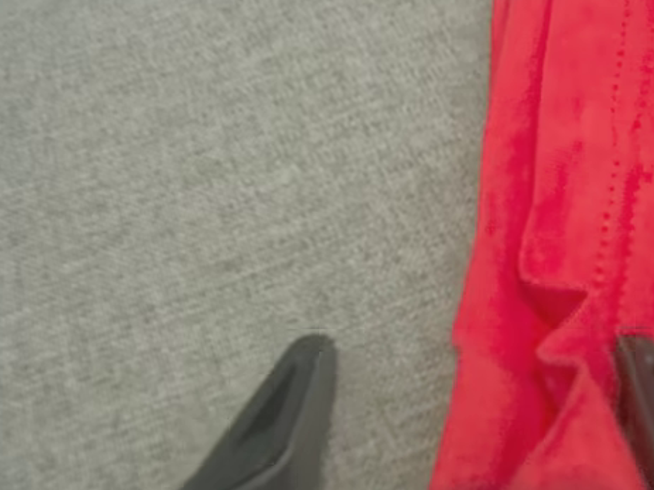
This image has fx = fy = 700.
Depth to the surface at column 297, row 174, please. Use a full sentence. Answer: The camera is separated from the surface at column 297, row 174 by 11.6 centimetres.
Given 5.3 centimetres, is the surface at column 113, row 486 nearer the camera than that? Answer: no
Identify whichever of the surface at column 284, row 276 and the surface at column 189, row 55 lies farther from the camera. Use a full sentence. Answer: In terms of distance to the camera, between the surface at column 284, row 276 and the surface at column 189, row 55 the larger belongs to the surface at column 189, row 55.
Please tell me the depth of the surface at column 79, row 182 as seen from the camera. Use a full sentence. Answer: The camera is separated from the surface at column 79, row 182 by 12.3 centimetres.
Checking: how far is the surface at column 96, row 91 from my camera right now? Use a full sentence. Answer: The surface at column 96, row 91 sits 13.5 centimetres from the camera.
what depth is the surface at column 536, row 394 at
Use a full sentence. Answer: The estimated depth of the surface at column 536, row 394 from the camera is 8.9 centimetres.
